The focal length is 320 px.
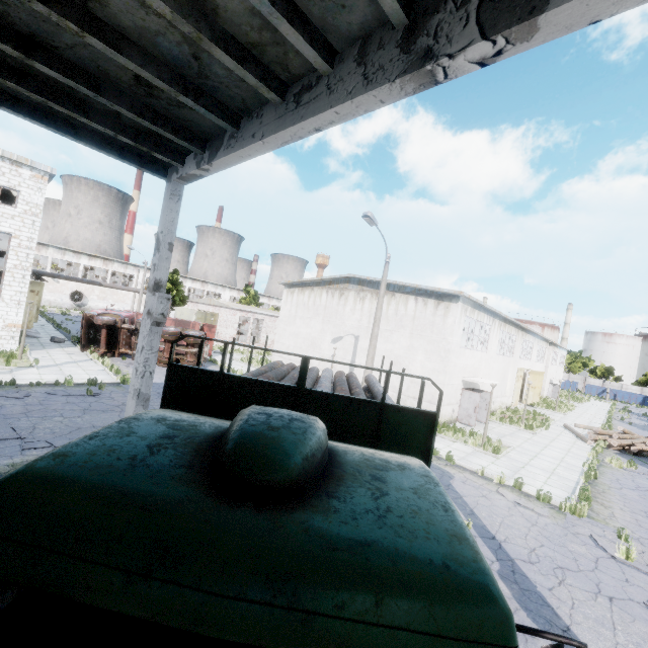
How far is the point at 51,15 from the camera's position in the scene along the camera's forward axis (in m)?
4.01

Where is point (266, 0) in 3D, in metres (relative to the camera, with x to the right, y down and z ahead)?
(-0.62, -3.51, 3.52)

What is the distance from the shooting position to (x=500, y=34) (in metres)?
2.88

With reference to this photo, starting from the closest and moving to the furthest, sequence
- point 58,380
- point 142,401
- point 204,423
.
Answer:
point 204,423, point 142,401, point 58,380

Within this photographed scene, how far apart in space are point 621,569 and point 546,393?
4536cm

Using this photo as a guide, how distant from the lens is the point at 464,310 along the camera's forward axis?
65.9 ft

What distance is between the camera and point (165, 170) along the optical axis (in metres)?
8.08

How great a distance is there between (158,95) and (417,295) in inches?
713

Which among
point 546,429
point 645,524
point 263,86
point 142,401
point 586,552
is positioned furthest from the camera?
point 546,429

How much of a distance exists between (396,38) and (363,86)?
55 cm

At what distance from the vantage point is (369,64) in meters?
3.90

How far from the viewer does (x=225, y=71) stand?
16.1 ft

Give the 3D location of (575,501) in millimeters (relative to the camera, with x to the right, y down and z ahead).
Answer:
(8500, 6003, 10945)

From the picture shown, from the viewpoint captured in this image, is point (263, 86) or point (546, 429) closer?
point (263, 86)

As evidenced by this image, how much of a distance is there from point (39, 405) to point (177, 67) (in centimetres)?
1310

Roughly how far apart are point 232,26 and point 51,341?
27.7 meters

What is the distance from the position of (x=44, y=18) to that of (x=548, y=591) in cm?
1334

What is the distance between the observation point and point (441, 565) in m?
1.66

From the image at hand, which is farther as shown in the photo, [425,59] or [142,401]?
[142,401]

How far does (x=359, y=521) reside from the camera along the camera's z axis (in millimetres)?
1870

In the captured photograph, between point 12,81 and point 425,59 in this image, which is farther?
point 12,81

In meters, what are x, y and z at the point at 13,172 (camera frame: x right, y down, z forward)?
(-17.81, -8.69, 18.59)

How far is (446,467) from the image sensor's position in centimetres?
1313
